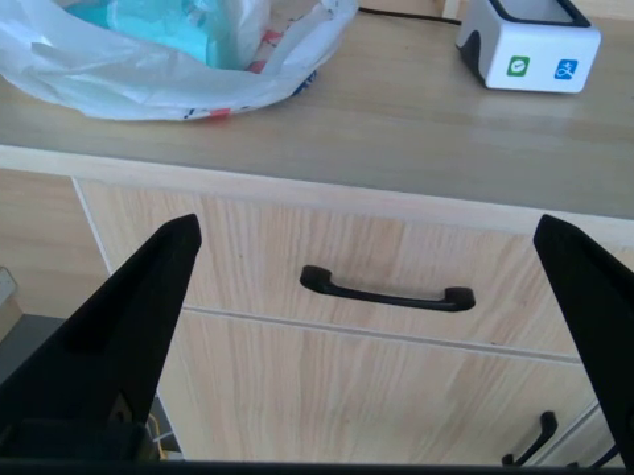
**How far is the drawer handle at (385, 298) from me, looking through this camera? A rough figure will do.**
Around 12 in.

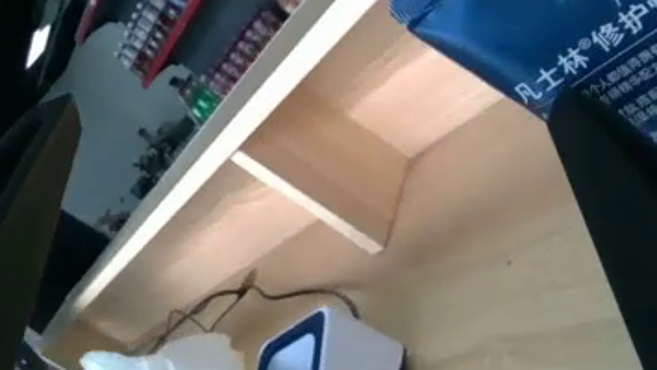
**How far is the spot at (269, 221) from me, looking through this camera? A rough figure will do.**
Around 30 in.

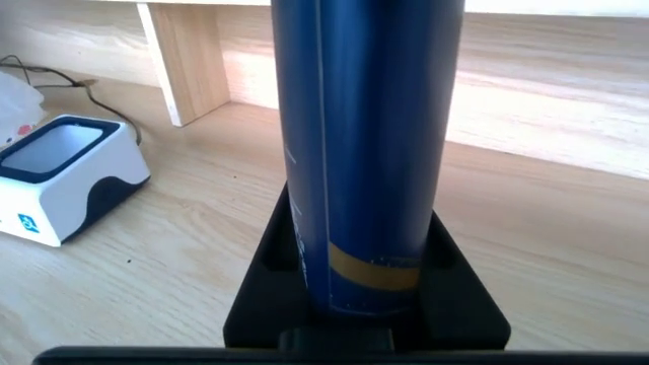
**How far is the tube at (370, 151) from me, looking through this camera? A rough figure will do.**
Around 2 in.

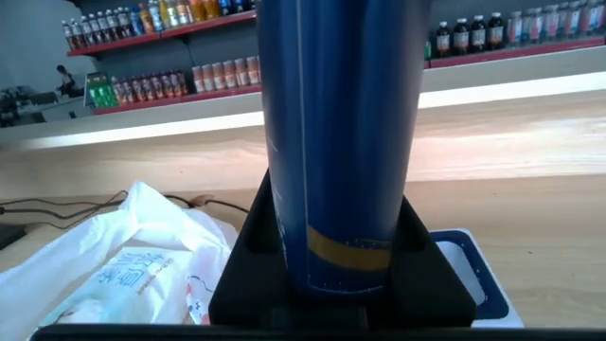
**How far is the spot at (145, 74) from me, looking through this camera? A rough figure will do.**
Around 81 in.

